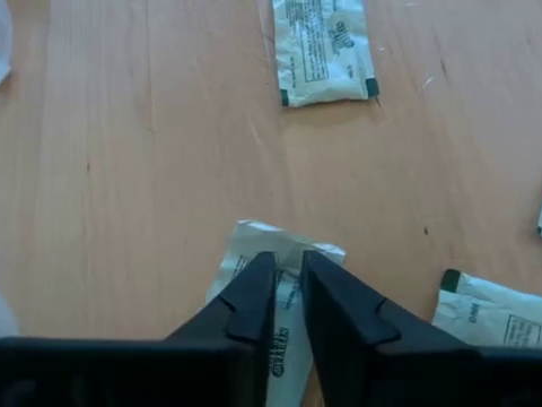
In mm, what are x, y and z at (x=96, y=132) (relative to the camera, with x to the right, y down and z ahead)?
(-65, -26, 131)

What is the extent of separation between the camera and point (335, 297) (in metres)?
0.077

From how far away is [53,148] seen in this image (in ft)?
0.428

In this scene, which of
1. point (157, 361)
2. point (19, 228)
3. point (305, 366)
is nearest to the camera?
point (157, 361)

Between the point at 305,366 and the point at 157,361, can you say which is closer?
the point at 157,361

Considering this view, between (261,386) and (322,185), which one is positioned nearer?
(261,386)

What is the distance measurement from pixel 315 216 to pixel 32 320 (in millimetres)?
97

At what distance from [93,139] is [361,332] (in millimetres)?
114

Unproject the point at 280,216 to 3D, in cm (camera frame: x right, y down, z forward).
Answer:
(0.3, 0.4, 11.4)

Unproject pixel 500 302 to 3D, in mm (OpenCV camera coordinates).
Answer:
(61, 26, 100)

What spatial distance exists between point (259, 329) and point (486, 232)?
78 millimetres

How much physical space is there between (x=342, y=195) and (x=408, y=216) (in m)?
0.020

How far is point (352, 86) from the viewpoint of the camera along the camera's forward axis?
0.125 metres

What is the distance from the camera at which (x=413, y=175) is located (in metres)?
0.114

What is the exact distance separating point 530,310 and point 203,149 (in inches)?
4.12

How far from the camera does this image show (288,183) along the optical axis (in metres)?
0.117

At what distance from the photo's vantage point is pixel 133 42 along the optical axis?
0.465ft

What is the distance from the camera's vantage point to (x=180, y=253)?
114 mm

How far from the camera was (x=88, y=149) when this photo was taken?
0.422 feet

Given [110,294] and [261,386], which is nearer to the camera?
[261,386]

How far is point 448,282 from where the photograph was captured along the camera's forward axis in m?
0.104

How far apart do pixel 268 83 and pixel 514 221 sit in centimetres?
8.7

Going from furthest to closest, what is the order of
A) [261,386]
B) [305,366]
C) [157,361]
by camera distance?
[305,366], [261,386], [157,361]
